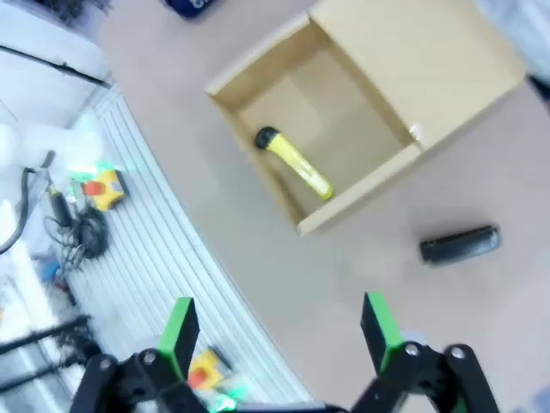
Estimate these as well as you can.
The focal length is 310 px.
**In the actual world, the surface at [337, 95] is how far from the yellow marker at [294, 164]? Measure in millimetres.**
I'd say 124 millimetres.

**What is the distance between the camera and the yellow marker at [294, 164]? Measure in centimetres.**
45.4 centimetres, roughly.

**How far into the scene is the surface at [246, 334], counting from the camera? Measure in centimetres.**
Maybe 63.9 centimetres.

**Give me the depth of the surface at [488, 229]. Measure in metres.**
The surface at [488, 229] sits about 0.350 metres away.

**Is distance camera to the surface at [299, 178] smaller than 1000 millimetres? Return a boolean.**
True

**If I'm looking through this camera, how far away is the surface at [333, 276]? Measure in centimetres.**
Roughly 45.2 centimetres from the viewpoint.

